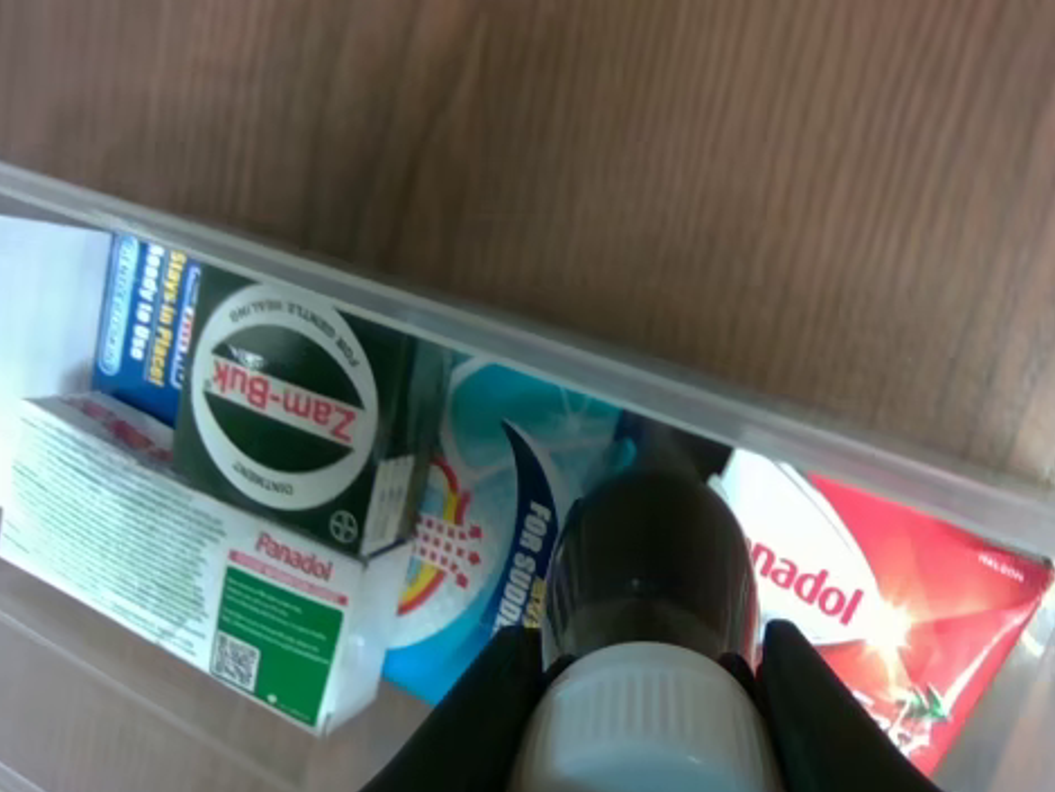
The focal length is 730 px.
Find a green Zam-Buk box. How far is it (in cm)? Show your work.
Position in the image: (311, 410)
Edge pixels: (185, 385), (433, 449)
Apparent size = √((433 - 185)² + (449 - 385)²) = 256 px
Actual size ≈ 6.6 cm
Distance = focal length · actual size / apparent size = 730 · 6.6 / 256 = 18.8 cm
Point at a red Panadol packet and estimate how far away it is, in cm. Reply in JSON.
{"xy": [909, 601], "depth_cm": 16.0}
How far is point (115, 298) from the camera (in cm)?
22.3
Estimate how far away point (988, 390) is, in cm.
18.2
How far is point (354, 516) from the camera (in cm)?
17.9
